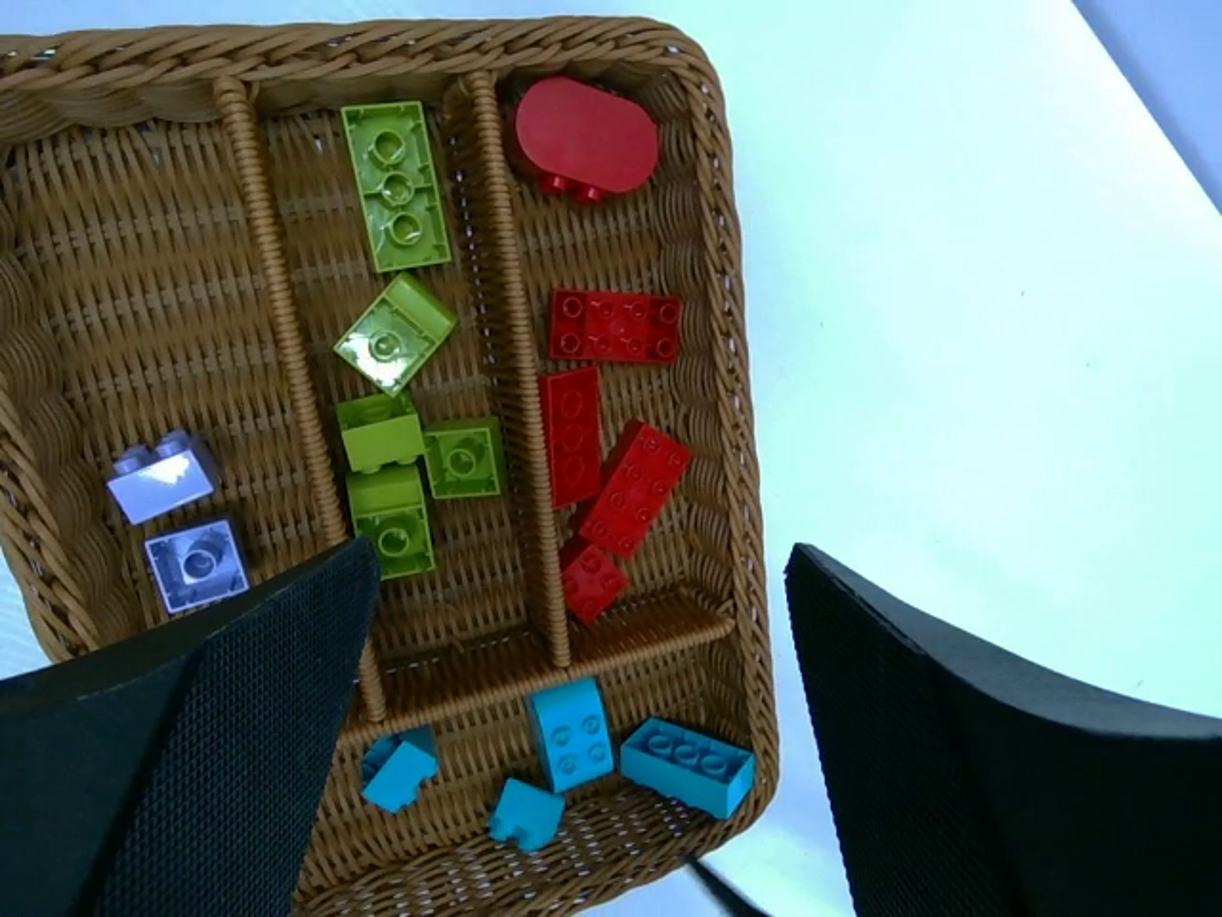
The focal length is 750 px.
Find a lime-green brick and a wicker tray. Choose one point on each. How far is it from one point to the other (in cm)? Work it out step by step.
Lime-green brick: at (388, 134), depth ≈ 30.1 cm
Wicker tray: at (184, 258), depth ≈ 30.1 cm
Difference in the image plane ≈ 9.7 cm
Depth difference = 30.1 − 30.1 = 0.0 cm
Total distance = √(difference in the image plane² + depth difference²) = √(9.7² + 0.0²) = 9.7 cm
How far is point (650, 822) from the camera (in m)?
0.400
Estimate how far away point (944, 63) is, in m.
0.414
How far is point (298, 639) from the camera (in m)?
0.113
